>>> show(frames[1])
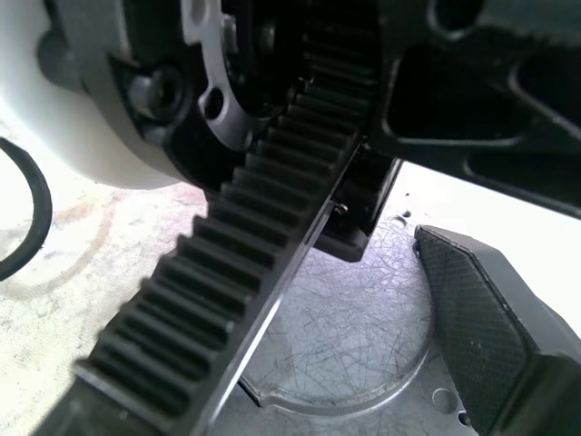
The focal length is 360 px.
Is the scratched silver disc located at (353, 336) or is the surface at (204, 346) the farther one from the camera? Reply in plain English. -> Between the scratched silver disc located at (353, 336) and the surface at (204, 346), the more distant from the lens is the scratched silver disc located at (353, 336).
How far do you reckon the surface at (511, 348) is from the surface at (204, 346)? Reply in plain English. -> The surface at (511, 348) and the surface at (204, 346) sit about 50 mm from each other.
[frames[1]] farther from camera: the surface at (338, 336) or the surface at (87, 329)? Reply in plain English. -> Between the surface at (338, 336) and the surface at (87, 329), the object deeper in the scene is the surface at (87, 329).
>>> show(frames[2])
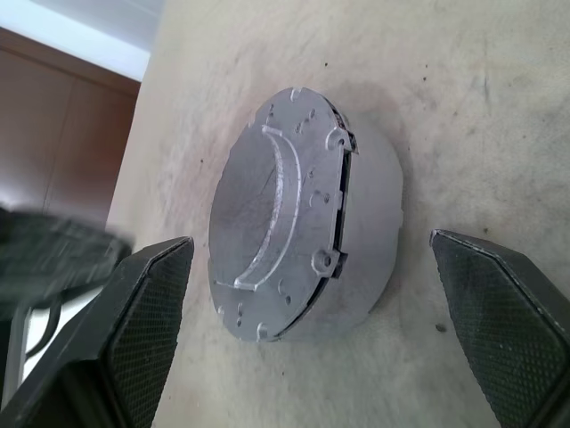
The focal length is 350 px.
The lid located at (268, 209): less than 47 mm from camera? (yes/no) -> no
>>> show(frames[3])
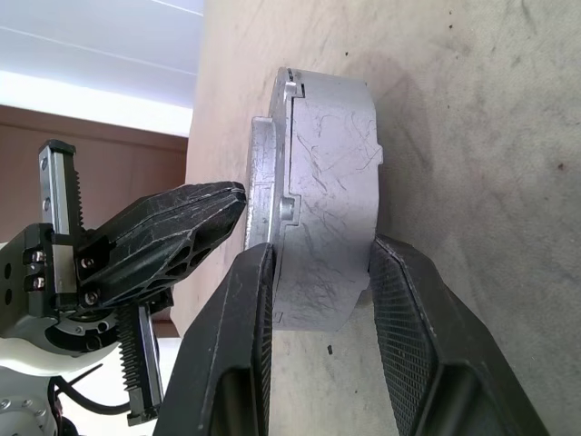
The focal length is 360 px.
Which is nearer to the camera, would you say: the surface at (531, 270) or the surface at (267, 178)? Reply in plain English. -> Of the surface at (531, 270) and the surface at (267, 178), nearest the camera position is the surface at (531, 270).
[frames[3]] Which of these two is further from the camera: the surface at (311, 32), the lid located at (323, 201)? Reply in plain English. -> Comparing how far the surface at (311, 32) and the lid located at (323, 201) are from the camera, the farther is the surface at (311, 32).
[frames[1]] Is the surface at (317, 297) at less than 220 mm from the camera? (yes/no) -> yes
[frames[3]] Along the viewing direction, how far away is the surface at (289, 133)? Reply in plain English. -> The camera sees the surface at (289, 133) at a depth of 95 mm.
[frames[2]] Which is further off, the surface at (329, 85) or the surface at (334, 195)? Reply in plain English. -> Of the pair the surface at (329, 85) and the surface at (334, 195), the one farther out is the surface at (329, 85).
